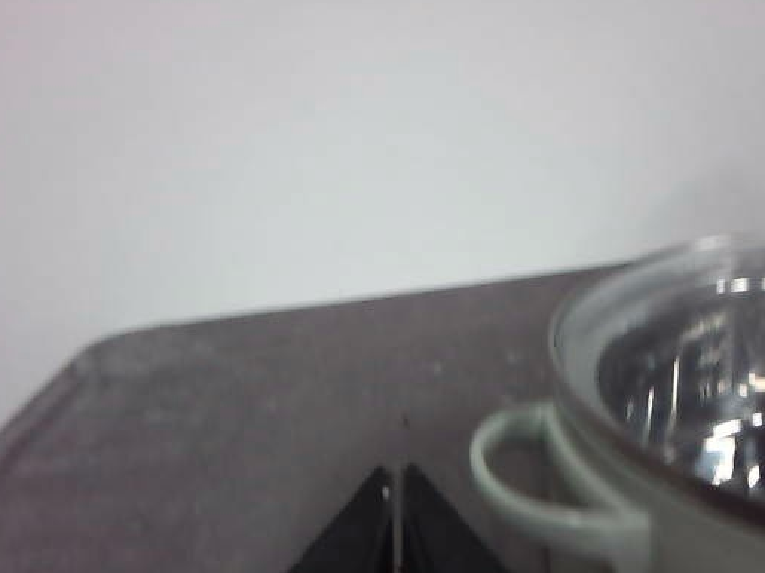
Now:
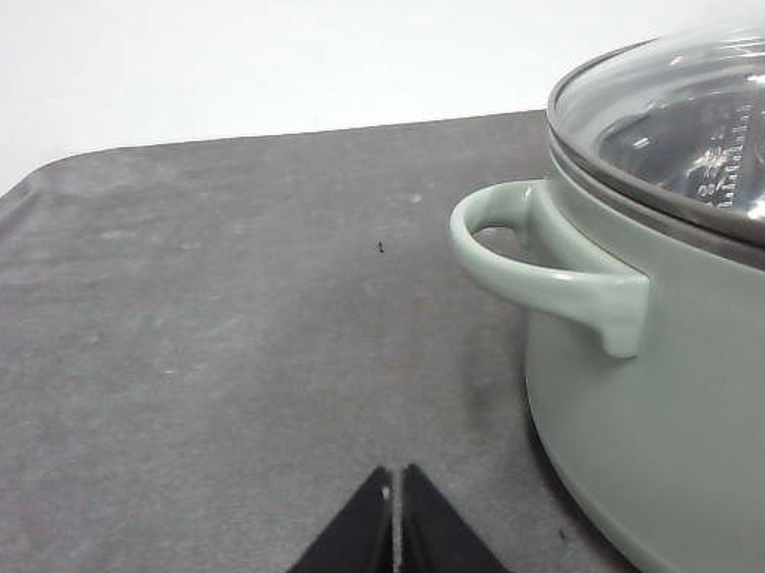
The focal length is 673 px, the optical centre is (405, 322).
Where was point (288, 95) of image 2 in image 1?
[316, 271]
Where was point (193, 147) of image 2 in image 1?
[228, 319]
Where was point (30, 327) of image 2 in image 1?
[78, 516]
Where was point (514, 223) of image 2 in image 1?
[528, 444]
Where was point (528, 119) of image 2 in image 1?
[537, 286]
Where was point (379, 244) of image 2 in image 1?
[403, 417]
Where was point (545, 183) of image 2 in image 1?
[553, 409]
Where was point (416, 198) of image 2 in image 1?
[437, 367]
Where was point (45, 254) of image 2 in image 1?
[91, 437]
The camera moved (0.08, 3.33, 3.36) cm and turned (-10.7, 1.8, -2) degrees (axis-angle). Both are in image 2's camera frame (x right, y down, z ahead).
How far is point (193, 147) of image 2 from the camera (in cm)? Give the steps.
Match in image 1: (228, 319)
Lens distortion: small
Corrected for the turn = (228, 319) rotated by (10.7, -1.8, 2) degrees = (204, 184)
Parallax in y = 184 - 147 = 37 px
Pixels from centre = 184 - 322 = -138 px
Depth = (focal length * move down - pixels from centre * move ahead) / parallax = (673 * 3.33 - (-138) * 3.36) / 37 = (2241.09 - (-463.68)) / 37 = 2704.77 / 37 = 73.1 cm
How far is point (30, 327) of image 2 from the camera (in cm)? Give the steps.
Match in image 1: (78, 516)
Lens distortion: small
Corrected for the turn = (78, 516) rotated by (10.7, -1.8, 2) degrees = (59, 376)
Parallax in y = 376 - 327 = 49 px
Pixels from centre = 376 - 322 = 54 px
Depth = (focal length * move down - pixels from centre * move ahead) / parallax = (673 * 3.33 - 54 * 3.36) / 49 = (2241.09 - 181.44) / 49 = 2059.65 / 49 = 42.0 cm
